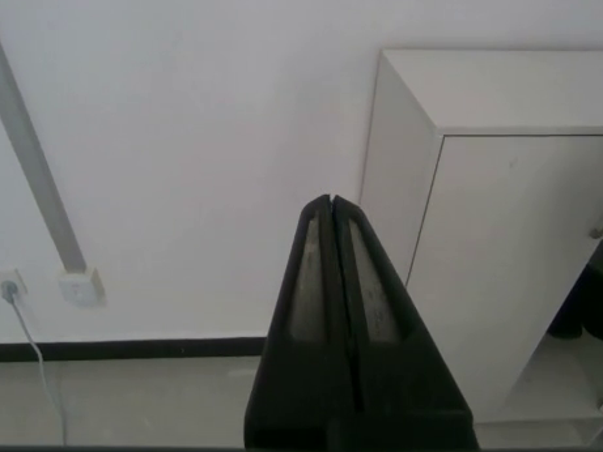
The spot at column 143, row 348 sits 39.5 inches from the camera.
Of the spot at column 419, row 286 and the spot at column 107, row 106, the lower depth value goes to the spot at column 419, row 286.
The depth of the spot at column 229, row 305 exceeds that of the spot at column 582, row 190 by 18.9 inches.
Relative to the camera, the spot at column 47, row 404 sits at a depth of 37.5 inches.
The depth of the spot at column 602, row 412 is 33.1 inches.
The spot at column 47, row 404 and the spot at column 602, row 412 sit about 46.2 inches from each other.
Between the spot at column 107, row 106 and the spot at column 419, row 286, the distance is 20.2 inches.
